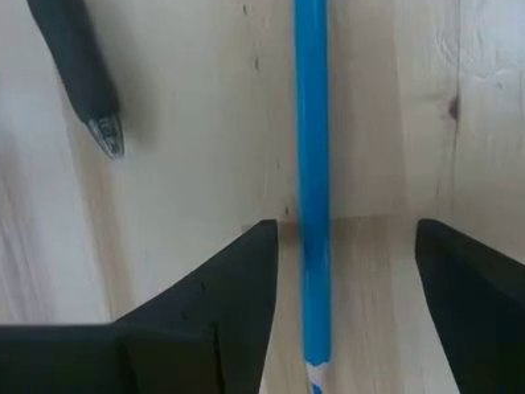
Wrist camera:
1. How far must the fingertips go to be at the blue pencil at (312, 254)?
approx. 1.6 cm
